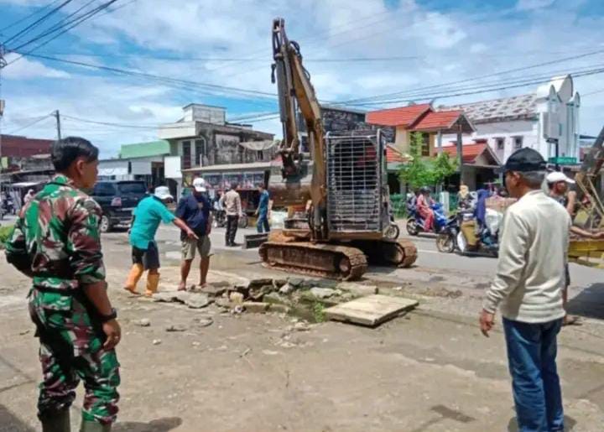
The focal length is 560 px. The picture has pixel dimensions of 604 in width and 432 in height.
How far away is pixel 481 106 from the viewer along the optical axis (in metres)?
42.8

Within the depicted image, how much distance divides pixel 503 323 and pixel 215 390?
2451mm

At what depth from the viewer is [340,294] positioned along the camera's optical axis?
29.1 ft

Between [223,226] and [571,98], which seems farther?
[571,98]

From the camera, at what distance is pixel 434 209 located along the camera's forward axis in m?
18.1

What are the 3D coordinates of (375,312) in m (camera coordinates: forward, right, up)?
(7.00, 0.91, -1.20)

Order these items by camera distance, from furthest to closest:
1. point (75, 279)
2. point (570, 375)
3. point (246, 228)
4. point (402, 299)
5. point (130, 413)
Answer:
point (246, 228)
point (402, 299)
point (570, 375)
point (130, 413)
point (75, 279)

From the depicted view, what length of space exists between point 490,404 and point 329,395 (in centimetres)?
125

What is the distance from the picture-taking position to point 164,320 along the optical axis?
23.8 feet

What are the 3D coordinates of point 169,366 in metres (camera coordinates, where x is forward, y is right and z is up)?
(5.36, -1.26, -1.44)

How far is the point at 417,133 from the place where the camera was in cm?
3186

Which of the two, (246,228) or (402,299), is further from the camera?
(246,228)

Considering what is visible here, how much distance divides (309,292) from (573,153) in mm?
38551

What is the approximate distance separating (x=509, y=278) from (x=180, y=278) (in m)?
7.78

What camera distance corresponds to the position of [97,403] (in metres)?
3.03

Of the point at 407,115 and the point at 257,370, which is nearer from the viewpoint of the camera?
the point at 257,370

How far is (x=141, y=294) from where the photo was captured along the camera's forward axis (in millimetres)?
8969

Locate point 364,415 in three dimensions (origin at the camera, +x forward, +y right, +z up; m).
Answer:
(4.18, 0.46, -1.48)

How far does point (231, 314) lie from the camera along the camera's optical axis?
25.0 feet

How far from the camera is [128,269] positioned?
482 inches

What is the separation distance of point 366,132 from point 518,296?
27.0 ft

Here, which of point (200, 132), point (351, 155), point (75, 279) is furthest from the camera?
point (200, 132)

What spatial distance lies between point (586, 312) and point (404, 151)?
85.0 ft
